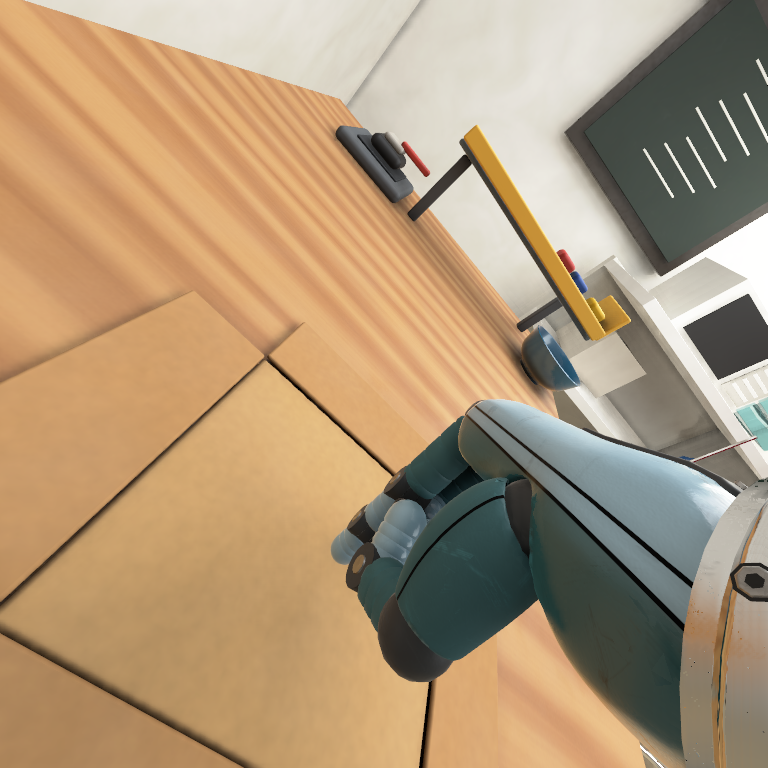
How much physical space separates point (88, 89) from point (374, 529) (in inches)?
11.92

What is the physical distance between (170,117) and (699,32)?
2844 mm

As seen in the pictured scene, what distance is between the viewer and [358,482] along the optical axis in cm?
20.7

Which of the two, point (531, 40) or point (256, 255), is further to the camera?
point (531, 40)

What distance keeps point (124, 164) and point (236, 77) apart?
269mm

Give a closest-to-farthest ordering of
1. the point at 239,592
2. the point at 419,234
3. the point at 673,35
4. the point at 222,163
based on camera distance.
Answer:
the point at 239,592
the point at 222,163
the point at 419,234
the point at 673,35

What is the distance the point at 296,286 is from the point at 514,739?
30.4 cm

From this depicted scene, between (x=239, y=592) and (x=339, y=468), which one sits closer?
(x=239, y=592)

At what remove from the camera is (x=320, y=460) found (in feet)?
0.640

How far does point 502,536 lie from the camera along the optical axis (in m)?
0.071

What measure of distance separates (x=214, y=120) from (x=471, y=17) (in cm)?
266.2

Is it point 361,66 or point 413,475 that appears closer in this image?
point 413,475

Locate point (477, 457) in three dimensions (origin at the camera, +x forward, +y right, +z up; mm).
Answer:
(99, 25, -20)

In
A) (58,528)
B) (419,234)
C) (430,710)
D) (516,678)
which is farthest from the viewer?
(419,234)

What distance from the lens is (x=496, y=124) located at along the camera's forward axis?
2319 millimetres

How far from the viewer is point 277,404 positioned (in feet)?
0.636

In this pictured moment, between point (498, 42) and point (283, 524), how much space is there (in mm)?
2913

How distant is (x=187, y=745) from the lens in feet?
0.340

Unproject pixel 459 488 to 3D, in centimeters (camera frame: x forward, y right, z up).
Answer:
(13.8, 2.8, -3.9)

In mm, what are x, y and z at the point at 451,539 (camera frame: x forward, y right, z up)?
(76, 14, -32)

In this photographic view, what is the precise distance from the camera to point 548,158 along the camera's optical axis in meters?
2.347

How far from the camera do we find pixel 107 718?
9.6cm

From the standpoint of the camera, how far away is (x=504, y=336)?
0.641 m
